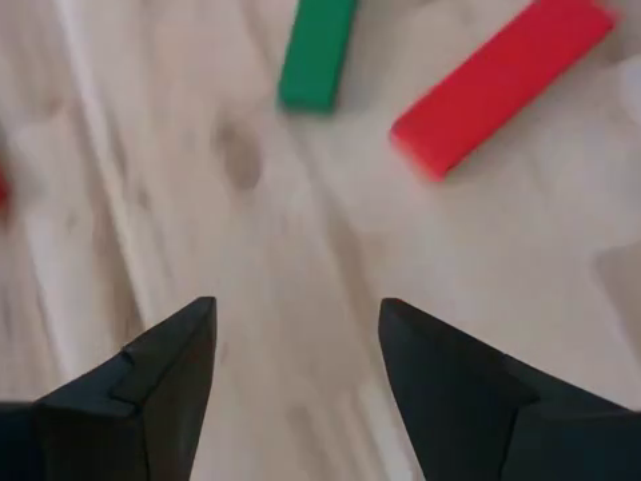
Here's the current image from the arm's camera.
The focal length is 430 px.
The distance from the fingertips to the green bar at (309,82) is 11.0 cm.
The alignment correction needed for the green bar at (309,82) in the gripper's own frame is 0.7 cm to the right and 5.7 cm up.
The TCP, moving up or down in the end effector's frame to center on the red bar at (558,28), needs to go 7.7 cm up.
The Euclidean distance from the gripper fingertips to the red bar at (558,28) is 15.6 cm.
